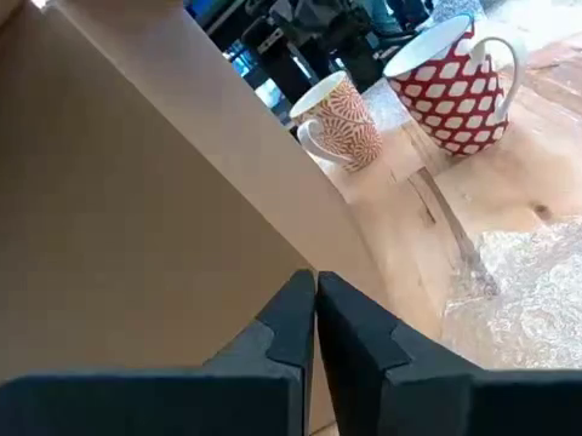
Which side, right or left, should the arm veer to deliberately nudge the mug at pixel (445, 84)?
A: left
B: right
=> B
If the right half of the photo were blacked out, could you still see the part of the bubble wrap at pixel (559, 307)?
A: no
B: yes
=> A
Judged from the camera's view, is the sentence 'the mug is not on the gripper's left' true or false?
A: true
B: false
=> A
